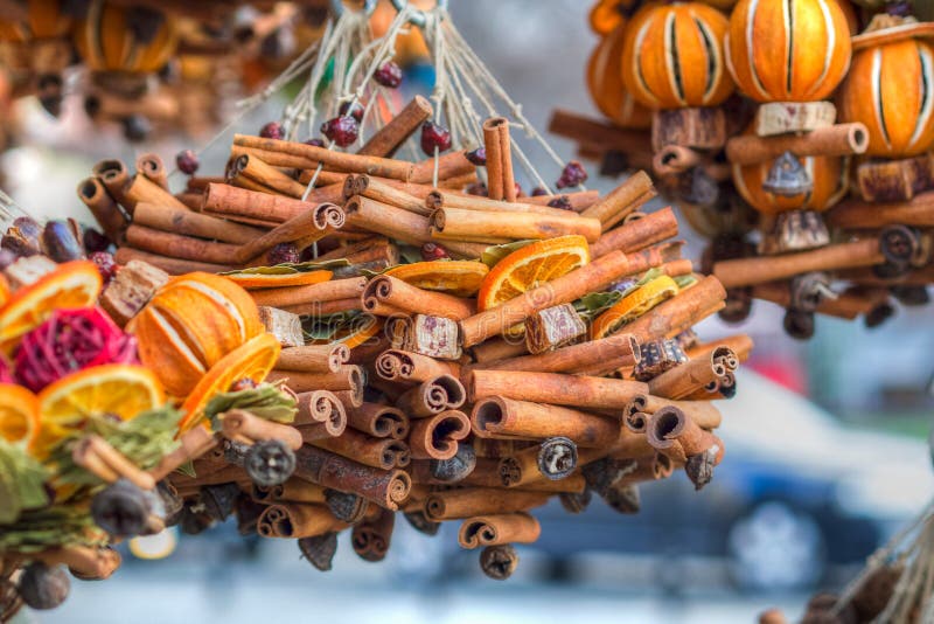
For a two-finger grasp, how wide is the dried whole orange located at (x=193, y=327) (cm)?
5.5 cm.
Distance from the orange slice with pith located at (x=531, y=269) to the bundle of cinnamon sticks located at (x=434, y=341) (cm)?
6.2 cm.
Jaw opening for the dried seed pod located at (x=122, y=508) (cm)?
2.4 cm.
